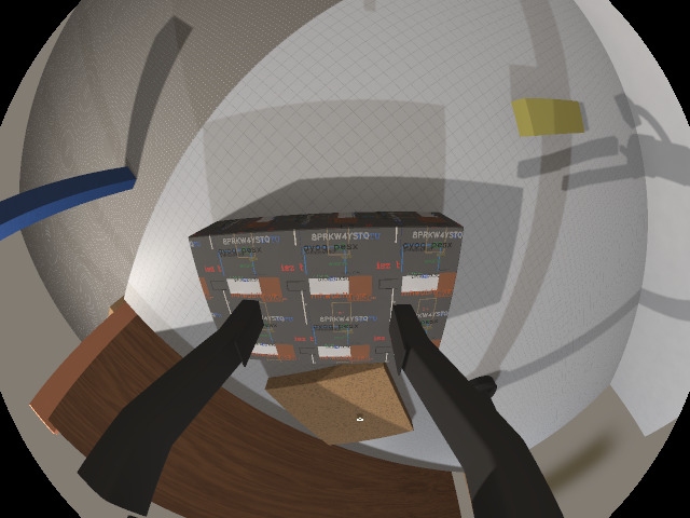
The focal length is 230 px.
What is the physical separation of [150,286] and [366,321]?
31.0cm

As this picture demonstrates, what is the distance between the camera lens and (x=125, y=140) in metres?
0.836

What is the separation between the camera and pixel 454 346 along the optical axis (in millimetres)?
280

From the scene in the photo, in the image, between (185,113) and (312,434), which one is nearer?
(312,434)

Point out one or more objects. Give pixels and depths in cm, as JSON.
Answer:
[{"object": "box", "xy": [330, 280], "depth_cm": 17.7}, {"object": "block", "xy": [547, 117], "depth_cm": 13.8}]

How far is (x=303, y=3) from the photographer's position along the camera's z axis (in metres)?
0.606

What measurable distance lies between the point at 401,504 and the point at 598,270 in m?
1.064

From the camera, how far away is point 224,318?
0.197 metres

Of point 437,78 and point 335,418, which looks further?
point 335,418

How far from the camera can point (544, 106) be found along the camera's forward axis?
134 millimetres

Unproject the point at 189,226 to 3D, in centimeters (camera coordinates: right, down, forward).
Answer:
(-17.6, -3.7, 21.7)

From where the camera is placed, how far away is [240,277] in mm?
178

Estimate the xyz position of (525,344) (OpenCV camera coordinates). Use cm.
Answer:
(30.8, 14.6, 28.8)

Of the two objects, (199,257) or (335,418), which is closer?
(199,257)

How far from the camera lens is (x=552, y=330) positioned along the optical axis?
0.280m

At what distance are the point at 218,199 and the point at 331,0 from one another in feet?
4.134

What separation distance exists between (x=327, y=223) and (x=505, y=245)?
204mm

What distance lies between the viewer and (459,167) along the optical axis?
0.626 ft
